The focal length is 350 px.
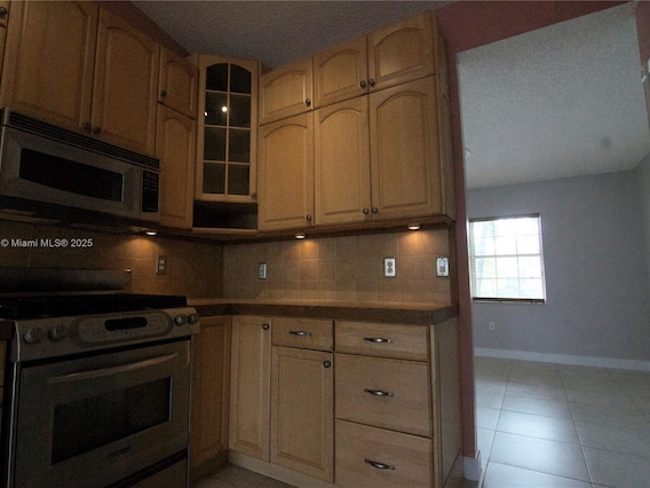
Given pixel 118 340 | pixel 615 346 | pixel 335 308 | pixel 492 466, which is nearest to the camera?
pixel 118 340

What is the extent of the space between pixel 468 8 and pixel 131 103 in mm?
2098

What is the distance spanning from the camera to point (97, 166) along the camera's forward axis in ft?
5.45

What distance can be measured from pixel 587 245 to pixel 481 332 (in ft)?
6.26

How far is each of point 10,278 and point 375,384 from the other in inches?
70.0

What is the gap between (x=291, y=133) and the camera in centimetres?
231

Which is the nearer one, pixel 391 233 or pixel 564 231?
pixel 391 233

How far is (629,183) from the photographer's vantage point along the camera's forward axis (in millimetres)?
4776

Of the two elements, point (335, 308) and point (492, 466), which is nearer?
point (335, 308)

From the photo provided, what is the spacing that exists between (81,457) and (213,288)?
1.54 metres

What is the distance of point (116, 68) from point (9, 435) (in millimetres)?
1726

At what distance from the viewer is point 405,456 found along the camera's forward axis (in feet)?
5.10

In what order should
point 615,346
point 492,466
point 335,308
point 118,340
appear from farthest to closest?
point 615,346 > point 492,466 > point 335,308 > point 118,340

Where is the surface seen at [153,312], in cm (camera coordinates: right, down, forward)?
(-77, 31, 153)

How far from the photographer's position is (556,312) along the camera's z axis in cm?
503

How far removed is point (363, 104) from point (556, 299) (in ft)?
14.9

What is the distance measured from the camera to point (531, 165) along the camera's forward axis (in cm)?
465

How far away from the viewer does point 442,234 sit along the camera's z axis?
2.11 m

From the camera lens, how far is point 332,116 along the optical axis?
218 centimetres

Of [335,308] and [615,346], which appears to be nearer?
[335,308]

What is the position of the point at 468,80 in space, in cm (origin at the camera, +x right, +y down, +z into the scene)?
(111, -126, 272)

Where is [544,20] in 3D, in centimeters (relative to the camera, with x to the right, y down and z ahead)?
(124, -127, 201)

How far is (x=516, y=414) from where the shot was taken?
300cm
